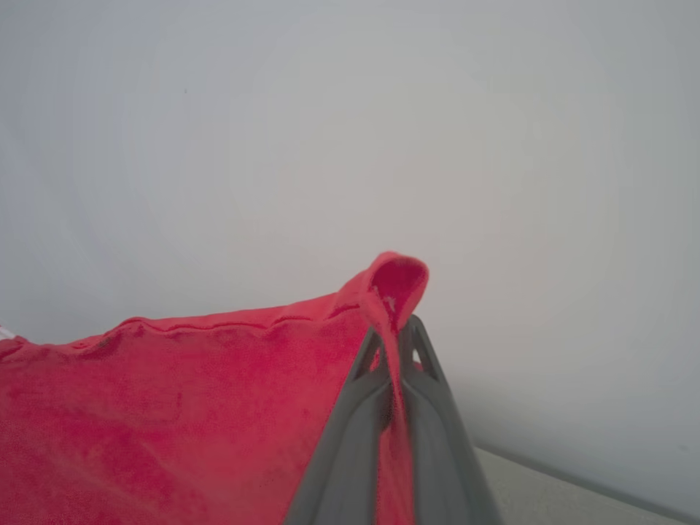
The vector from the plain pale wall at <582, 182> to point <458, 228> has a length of 0.120 m.
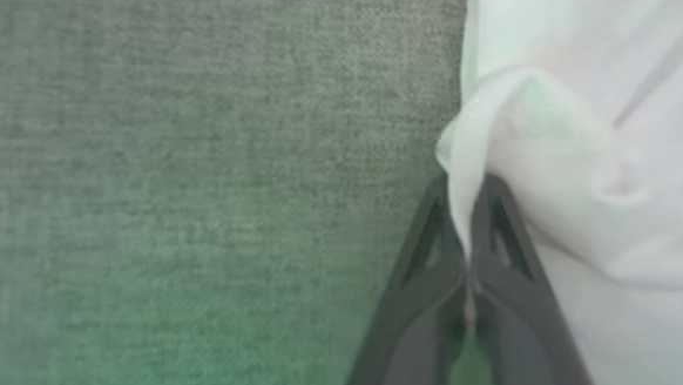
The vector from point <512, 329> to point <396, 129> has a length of 0.038 m.
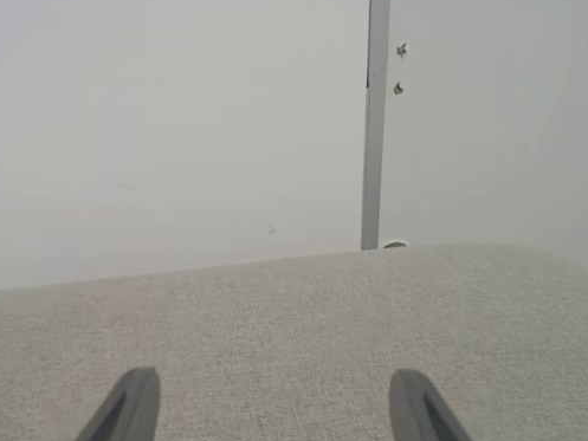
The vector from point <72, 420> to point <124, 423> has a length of 0.206 m.
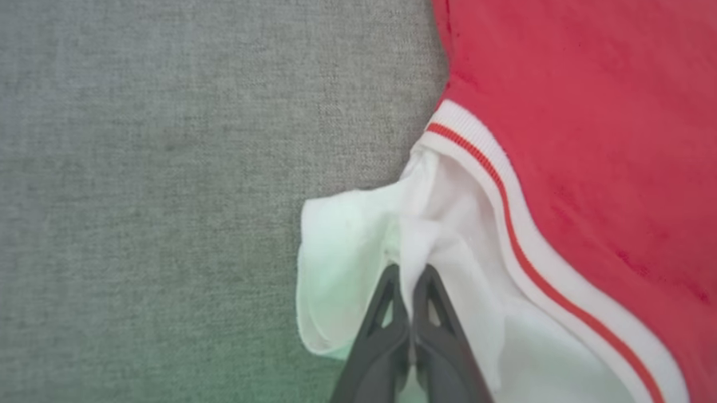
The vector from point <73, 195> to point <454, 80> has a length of 0.119 m.
